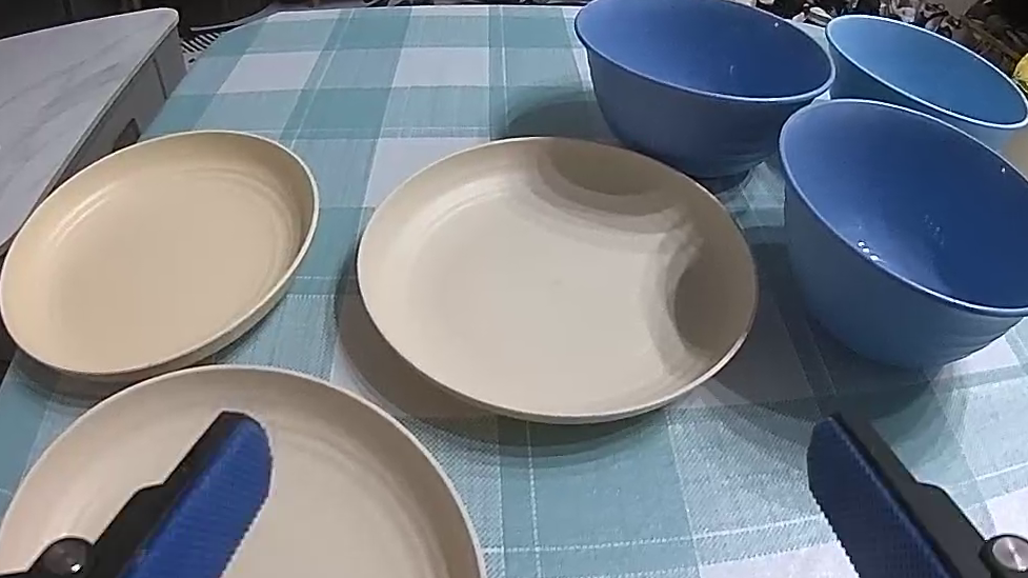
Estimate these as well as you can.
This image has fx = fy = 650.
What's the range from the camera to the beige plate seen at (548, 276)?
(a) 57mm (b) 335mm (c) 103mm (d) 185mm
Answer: (b) 335mm
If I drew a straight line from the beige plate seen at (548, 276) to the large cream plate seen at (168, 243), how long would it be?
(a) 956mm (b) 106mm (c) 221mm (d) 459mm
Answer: (c) 221mm
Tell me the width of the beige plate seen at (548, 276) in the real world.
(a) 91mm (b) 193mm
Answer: (b) 193mm
